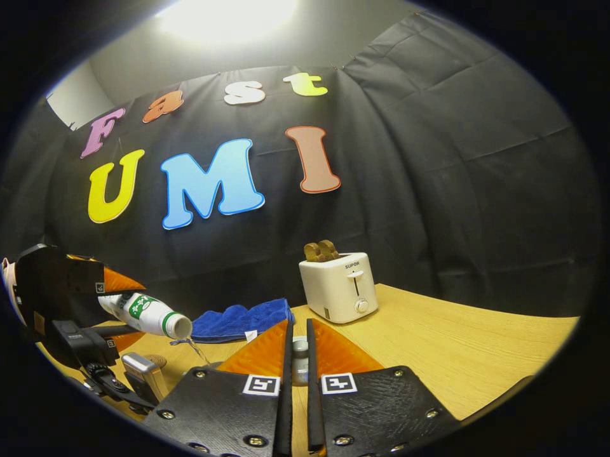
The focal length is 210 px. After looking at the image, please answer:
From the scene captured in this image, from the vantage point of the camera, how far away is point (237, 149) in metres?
0.711

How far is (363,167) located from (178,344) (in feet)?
3.089

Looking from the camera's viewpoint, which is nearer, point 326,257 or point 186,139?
point 326,257

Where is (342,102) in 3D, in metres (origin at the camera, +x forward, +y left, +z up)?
(0.893, -0.216, 0.781)

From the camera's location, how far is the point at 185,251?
59.5 cm

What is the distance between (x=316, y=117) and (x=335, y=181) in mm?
406

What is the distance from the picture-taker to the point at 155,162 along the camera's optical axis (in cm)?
62.3

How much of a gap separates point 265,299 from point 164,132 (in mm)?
931

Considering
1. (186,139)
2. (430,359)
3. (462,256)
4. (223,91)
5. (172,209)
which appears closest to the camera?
(430,359)

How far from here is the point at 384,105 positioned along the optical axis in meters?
0.697

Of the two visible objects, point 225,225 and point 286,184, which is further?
point 286,184

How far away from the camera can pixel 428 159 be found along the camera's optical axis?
55.1 centimetres

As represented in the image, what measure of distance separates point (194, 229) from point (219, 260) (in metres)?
0.149

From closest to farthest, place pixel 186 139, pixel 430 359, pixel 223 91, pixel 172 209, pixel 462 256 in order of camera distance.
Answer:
pixel 430 359 < pixel 462 256 < pixel 172 209 < pixel 186 139 < pixel 223 91

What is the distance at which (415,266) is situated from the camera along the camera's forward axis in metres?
0.621

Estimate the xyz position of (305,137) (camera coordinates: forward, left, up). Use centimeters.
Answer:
(79.1, -0.6, 44.4)

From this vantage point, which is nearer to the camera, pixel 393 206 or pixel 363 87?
pixel 393 206

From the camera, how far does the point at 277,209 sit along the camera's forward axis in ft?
2.275

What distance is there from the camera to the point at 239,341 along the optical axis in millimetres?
385

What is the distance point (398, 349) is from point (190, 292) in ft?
2.082

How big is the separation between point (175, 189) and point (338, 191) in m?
0.619

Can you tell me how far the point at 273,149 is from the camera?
744mm

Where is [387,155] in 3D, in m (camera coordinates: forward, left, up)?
(0.714, -0.333, 0.329)
